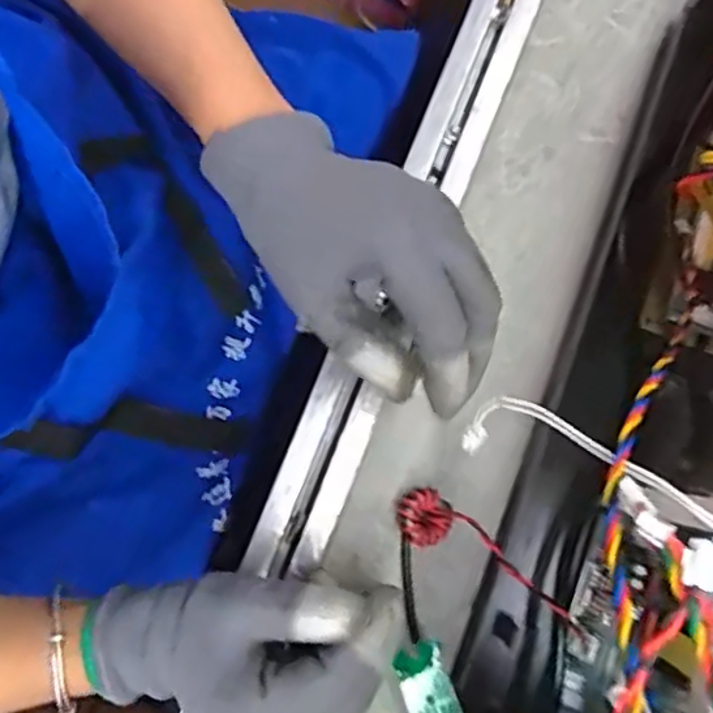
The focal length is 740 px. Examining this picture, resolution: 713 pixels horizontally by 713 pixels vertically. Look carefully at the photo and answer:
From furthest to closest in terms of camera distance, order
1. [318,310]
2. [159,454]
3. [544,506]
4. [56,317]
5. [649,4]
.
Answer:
1. [159,454]
2. [649,4]
3. [544,506]
4. [56,317]
5. [318,310]

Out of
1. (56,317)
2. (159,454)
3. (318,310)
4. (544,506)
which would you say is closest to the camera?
(318,310)

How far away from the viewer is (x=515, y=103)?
1.448ft

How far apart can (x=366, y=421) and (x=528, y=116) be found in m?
0.22

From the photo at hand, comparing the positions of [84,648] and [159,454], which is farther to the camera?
[159,454]

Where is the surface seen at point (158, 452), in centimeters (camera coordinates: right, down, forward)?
(-13.7, 6.6, 50.9)

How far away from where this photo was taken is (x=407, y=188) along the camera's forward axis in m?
0.31

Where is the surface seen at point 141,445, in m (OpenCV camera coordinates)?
(-0.149, 0.061, 0.509)

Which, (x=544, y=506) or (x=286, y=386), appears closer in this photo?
(x=544, y=506)

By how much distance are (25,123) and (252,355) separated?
299 millimetres

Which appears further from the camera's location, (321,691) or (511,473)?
(511,473)

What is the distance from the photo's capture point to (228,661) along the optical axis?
1.057 feet

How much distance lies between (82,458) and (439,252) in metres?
0.31

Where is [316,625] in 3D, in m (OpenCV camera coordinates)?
(-0.017, 0.113, 0.317)

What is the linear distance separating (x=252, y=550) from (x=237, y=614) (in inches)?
2.78

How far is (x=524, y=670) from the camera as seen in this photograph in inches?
15.52

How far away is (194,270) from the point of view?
55.8cm

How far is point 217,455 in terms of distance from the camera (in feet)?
1.68

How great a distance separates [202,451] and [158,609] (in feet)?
0.57

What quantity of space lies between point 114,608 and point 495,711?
0.654 ft

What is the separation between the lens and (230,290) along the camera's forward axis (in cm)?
54.9

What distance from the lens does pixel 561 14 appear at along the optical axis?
0.45 m

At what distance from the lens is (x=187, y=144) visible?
50.3 centimetres
